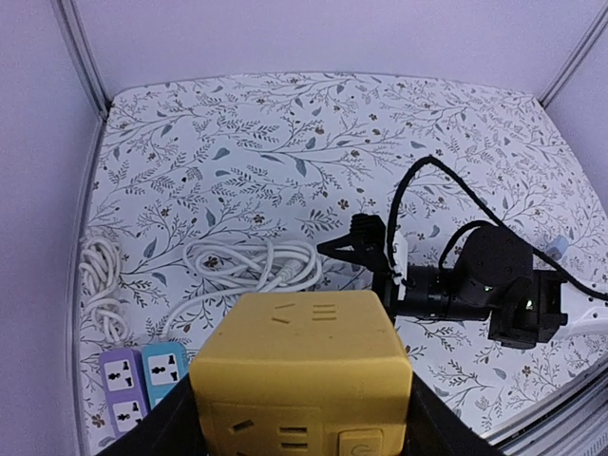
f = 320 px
Operator: Could you figure out which of the spot at (x=258, y=262) and the spot at (x=540, y=304) is farther away?
Robot: the spot at (x=258, y=262)
Operator: Tell me how far into the scene the spot at (x=110, y=419) sits, measured from the camera. Round it.
Robot: around 11 inches
Operator: Find the distance between the spot at (x=440, y=349) and the camera. Round it.
Robot: around 15 inches
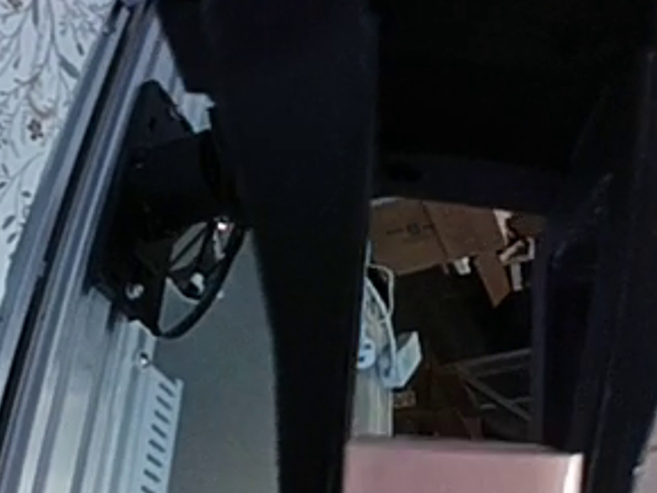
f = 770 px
Operator: Could you figure out which of the spot at (x=317, y=453) and the spot at (x=514, y=330) is farther away?
Robot: the spot at (x=514, y=330)
Operator: Tell me how far into the scene the spot at (x=132, y=478) sits, measured from the camera. Round it.
Robot: around 18 inches
Operator: Find the distance between the spot at (x=337, y=121) and the camera. Round it.
Robot: around 3 inches
